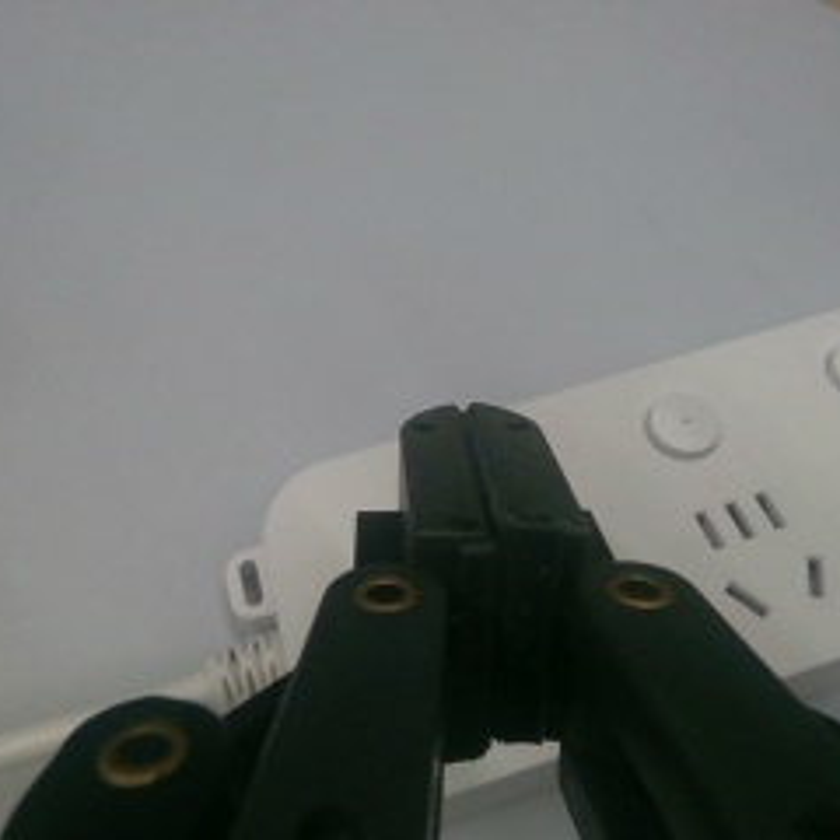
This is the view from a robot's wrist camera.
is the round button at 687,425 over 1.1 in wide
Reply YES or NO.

NO

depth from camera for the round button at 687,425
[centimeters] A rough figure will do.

15

